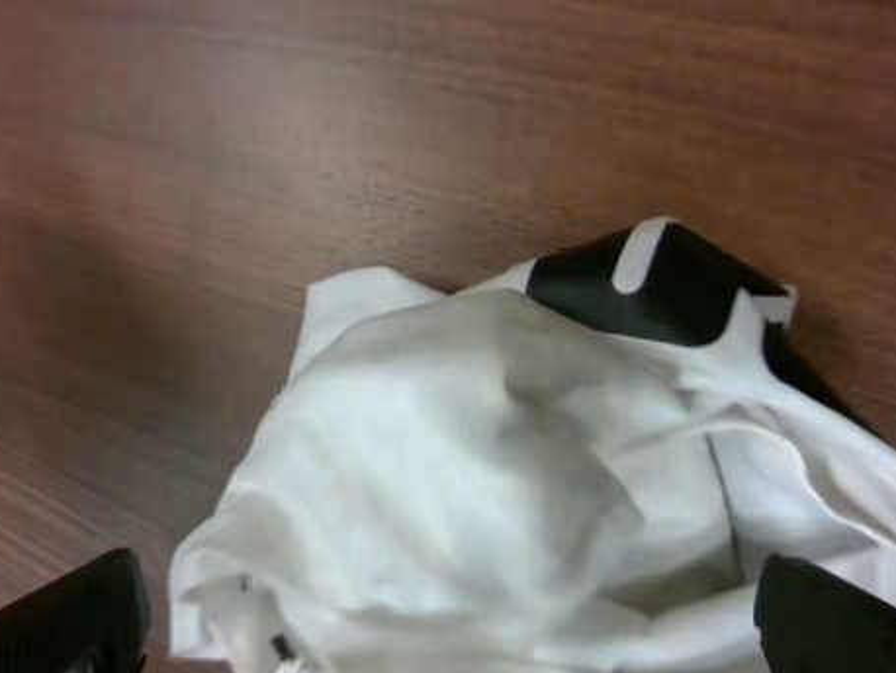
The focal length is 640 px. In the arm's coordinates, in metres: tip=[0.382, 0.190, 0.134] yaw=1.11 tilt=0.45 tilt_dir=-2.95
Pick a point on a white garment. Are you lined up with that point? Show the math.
White garment: at (525, 482)
Spot straight below the gripper: (577, 416)
Offset right in the image ≈ -0.005 m
Offset up in the image ≈ -0.005 m
Image right, in the arm's axes = (cos(yaw), sin(yaw)) = (cos(1.11), sin(1.11)) = (0.445, 0.896)
Image up, in the arm's axes = (-sin(yaw), cos(yaw)) = (-0.896, 0.445)
Move = offset right × image right + offset up × image up = -0.005 × (0.445, 0.896) + (-0.005) × (-0.896, 0.445) = (0.002, -0.007) m
Target = tip + move = (0.382, 0.190) + (0.002, -0.007) = (0.384, 0.183) m
Length of the move = √(0.002² + (-0.007)²) = 0.007 m
Lined up (within 0.02 m)? 0.007 < 0.02, so yes
